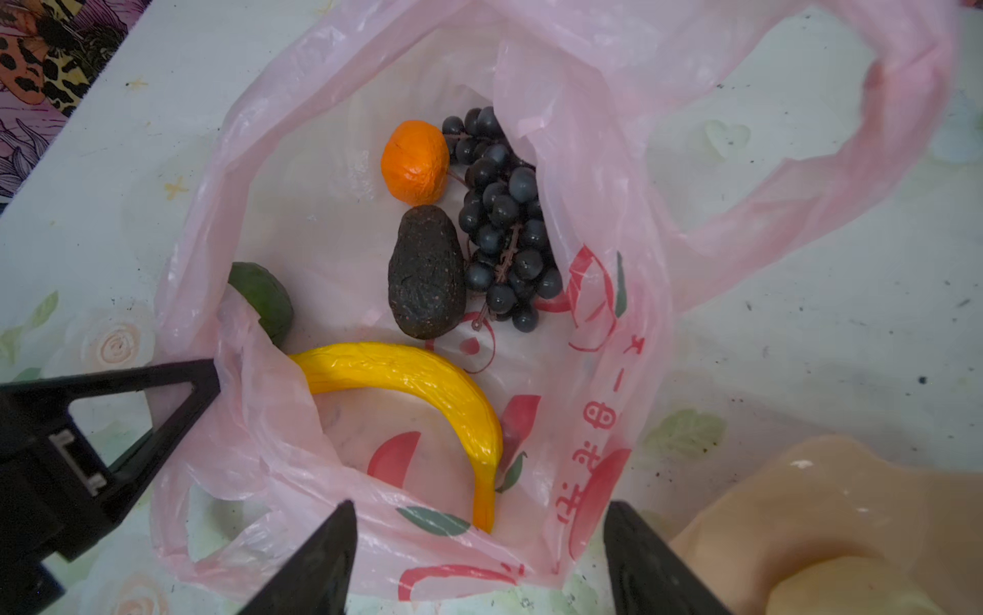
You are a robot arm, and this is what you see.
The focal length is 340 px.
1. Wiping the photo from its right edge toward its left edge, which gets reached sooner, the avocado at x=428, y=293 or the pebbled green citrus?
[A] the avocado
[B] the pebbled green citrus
[A] the avocado
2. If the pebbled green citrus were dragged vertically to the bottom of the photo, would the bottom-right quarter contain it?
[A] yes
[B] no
[B] no
